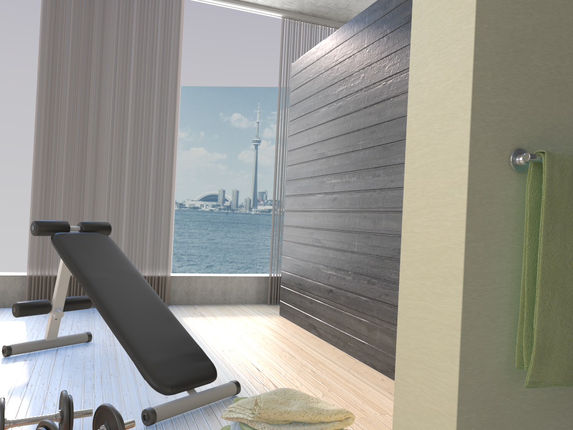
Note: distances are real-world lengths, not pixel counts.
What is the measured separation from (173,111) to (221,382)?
8.73 ft

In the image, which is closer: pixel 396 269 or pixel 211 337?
pixel 396 269

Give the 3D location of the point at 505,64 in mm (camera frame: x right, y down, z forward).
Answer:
(408, -281, 925)

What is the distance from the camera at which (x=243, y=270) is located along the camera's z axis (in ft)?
112

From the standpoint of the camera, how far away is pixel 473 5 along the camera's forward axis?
2.96 feet

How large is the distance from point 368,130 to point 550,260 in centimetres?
217

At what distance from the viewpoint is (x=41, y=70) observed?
3.97 metres

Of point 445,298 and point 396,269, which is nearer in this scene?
point 445,298

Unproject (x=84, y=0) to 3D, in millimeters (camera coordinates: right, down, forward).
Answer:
(-1656, -1757, 4064)

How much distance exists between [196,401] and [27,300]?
2519mm

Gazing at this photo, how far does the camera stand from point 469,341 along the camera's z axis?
35.5 inches

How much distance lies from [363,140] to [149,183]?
82.3 inches

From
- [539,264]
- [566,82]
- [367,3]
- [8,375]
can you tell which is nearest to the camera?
[539,264]

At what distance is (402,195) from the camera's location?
8.58 ft

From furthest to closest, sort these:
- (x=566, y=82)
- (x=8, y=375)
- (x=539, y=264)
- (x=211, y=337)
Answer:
(x=211, y=337), (x=8, y=375), (x=566, y=82), (x=539, y=264)

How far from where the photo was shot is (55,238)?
8.34 ft

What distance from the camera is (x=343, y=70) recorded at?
331 centimetres

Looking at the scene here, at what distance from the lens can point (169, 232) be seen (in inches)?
170

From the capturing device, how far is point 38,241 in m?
3.96

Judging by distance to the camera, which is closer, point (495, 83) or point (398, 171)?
point (495, 83)

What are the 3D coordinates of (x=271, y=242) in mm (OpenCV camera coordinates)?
(-139, 255, 4667)

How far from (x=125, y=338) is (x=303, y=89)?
251 cm

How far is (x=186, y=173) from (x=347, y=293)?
32842mm
